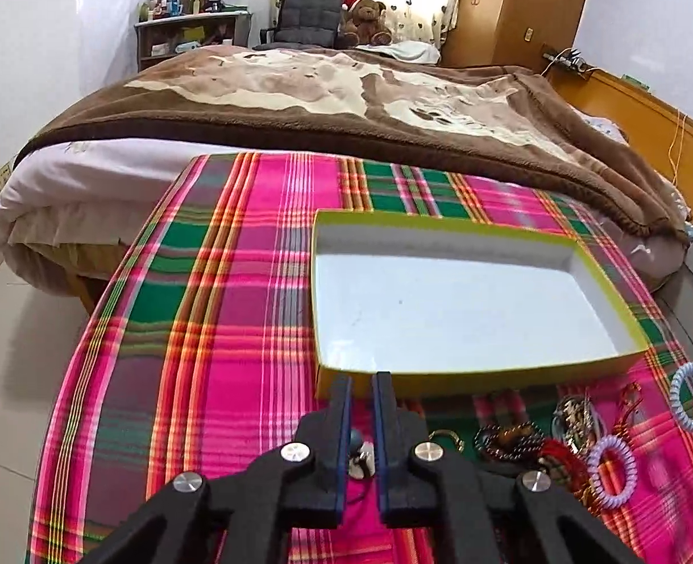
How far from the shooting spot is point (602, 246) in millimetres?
385

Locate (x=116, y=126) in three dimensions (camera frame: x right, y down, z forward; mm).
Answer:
(-406, -276, 474)

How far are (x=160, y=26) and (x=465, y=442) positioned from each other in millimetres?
2700

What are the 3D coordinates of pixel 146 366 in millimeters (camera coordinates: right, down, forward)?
(-125, 51, 188)

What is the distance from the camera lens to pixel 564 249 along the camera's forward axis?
0.322 m

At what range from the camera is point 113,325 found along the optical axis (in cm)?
20.2

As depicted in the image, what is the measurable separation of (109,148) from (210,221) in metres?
0.349

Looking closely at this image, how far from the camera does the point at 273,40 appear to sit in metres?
1.945

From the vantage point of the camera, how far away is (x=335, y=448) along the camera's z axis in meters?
0.079

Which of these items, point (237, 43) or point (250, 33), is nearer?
point (237, 43)

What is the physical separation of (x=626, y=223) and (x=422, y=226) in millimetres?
667

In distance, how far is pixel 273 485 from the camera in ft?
0.211

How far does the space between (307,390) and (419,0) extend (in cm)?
281.3

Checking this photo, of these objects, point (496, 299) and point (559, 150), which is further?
point (559, 150)

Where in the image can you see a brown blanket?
(308, 101)

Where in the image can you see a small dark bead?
(355, 437)

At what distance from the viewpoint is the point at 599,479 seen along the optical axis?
0.164 metres

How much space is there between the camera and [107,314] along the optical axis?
20.8 centimetres

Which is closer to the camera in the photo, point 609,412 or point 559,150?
point 609,412
